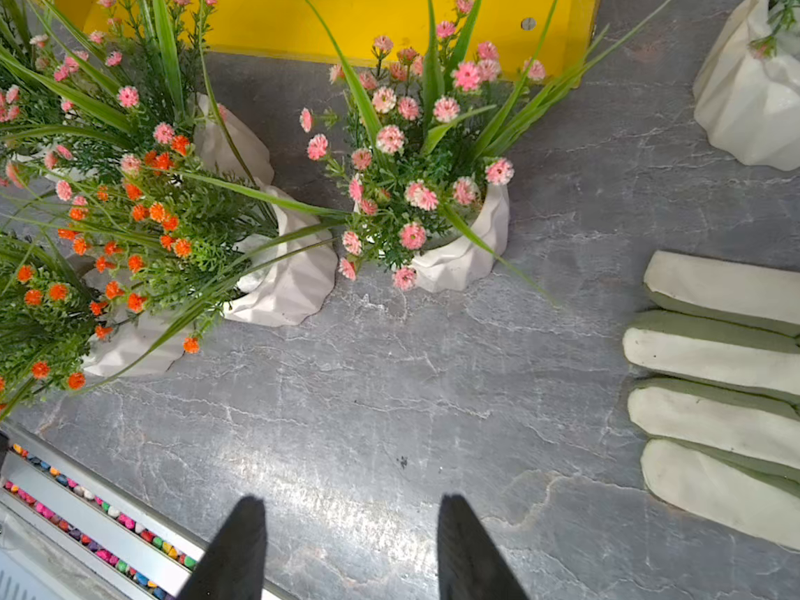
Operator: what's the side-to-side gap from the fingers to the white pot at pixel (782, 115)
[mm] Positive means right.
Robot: +214
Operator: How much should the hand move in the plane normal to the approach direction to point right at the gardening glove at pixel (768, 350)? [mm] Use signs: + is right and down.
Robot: [+226, +66]
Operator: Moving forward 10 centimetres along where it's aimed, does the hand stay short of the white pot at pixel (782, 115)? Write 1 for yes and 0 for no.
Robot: 1
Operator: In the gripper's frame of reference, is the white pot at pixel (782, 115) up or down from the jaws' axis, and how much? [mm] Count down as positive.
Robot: -43
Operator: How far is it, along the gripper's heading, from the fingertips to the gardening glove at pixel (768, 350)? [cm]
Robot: 14.5
